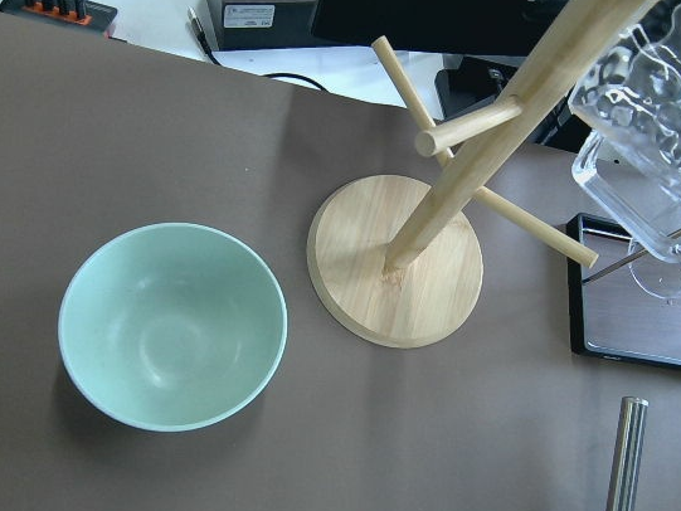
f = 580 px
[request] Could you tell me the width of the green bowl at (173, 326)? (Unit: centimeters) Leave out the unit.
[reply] 13
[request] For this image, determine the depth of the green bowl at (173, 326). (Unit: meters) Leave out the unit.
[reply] 0.40
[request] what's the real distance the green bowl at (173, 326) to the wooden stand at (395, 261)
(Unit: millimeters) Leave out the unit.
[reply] 171
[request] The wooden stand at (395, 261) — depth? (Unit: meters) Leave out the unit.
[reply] 0.45
